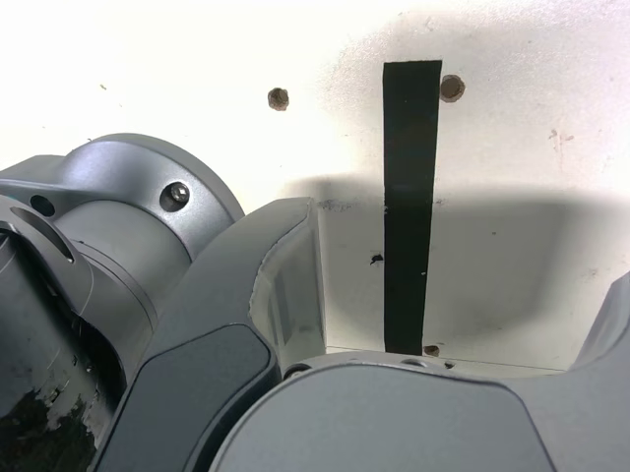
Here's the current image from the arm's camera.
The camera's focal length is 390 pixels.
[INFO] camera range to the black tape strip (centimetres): 14.0
